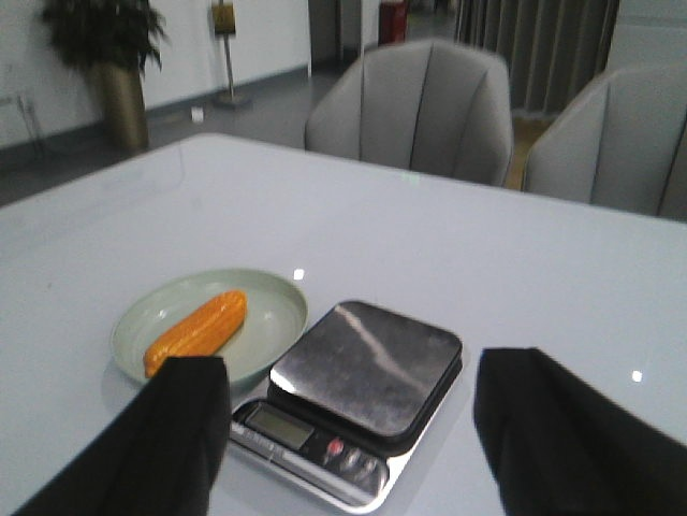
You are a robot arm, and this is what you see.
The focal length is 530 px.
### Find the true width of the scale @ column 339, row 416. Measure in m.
0.139 meters.

